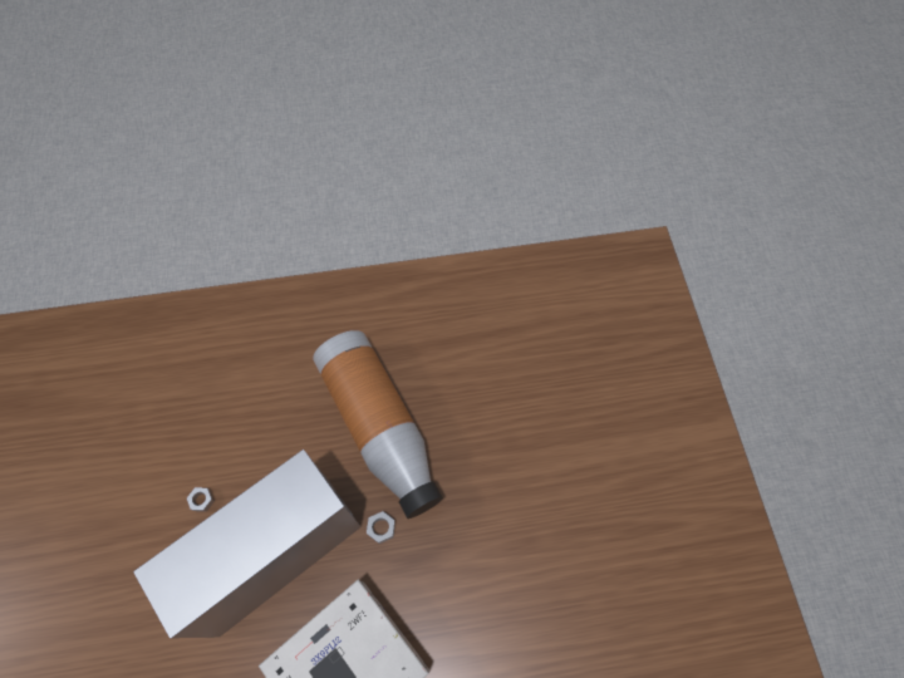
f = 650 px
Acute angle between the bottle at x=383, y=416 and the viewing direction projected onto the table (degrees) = 29°
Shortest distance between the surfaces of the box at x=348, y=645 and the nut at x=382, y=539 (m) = 0.029 m
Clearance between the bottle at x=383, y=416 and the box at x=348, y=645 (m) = 0.052 m
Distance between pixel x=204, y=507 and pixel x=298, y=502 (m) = 0.119 m
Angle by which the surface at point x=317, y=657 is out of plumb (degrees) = 90°
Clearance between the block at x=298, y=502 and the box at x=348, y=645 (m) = 0.034 m
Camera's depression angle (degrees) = 66°
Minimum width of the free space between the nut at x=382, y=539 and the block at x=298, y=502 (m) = 0.006 m
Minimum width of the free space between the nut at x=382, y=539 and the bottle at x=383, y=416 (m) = 0.011 m
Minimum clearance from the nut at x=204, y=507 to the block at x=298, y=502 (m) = 0.035 m
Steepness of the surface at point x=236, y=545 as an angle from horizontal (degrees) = 0°
